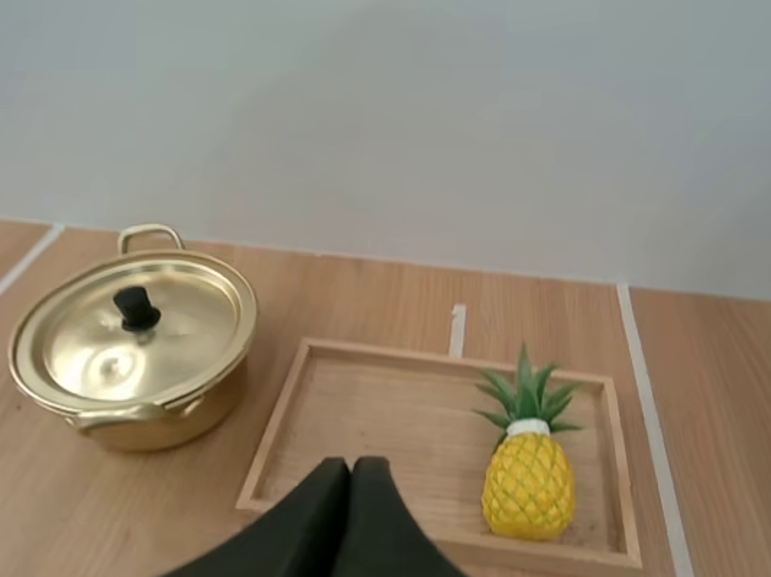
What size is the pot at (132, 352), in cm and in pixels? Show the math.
Real size ≈ 16.7 cm
Edges: (61, 284), (235, 404)
Size in pixels = √((235 − 61)² + (404 − 284)²) = 211 px
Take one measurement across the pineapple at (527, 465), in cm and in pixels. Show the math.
Real size ≈ 12.6 cm
Edges: (527, 356), (527, 538)
Size in pixels = 538 − 356 = 182 px
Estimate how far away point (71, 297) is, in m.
0.43
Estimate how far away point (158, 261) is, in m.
0.46
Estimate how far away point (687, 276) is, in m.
0.56
